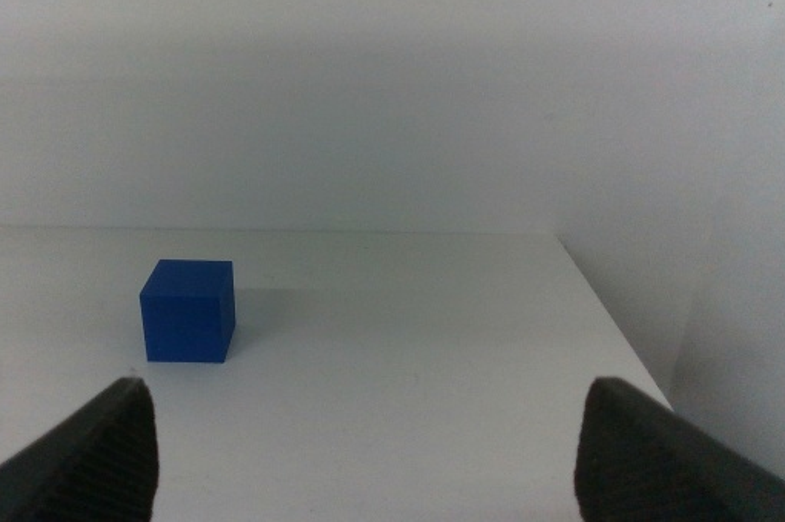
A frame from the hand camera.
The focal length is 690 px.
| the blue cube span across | 61 millimetres |
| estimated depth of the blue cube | 438 millimetres |
